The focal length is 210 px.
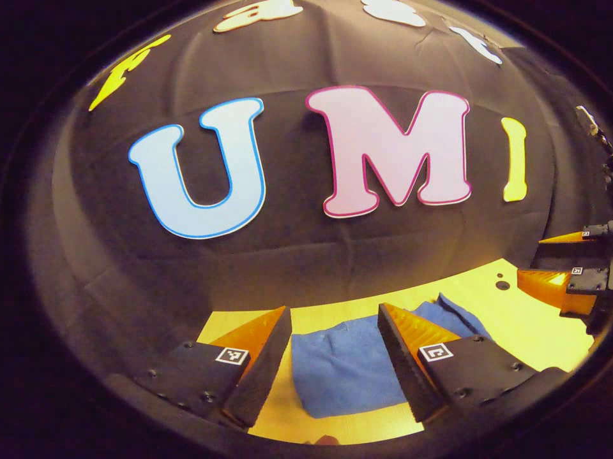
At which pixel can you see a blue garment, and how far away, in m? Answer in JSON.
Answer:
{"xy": [343, 366], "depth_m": 0.340}

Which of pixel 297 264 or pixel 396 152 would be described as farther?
pixel 297 264

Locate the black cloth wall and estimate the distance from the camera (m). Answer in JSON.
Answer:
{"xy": [331, 255], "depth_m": 0.456}

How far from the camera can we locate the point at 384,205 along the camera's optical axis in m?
0.398

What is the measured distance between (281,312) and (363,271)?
39.5 cm

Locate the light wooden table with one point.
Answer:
(516,319)

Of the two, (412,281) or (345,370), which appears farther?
(412,281)

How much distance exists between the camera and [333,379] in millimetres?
311

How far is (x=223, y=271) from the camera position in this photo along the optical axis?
1.514 ft

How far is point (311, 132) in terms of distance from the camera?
316 mm

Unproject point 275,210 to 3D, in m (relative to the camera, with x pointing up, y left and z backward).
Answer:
(0.041, 0.060, -0.387)

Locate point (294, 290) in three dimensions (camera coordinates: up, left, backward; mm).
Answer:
(-179, 35, -509)

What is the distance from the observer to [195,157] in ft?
1.065

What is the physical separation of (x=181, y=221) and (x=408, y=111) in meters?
0.516

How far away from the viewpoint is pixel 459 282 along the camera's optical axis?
50.1cm

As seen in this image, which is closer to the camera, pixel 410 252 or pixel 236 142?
pixel 236 142

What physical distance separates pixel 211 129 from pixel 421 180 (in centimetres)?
42.8

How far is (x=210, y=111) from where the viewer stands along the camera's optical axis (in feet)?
0.936

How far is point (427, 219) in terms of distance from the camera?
41.8cm

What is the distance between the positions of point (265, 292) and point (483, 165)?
0.667 meters
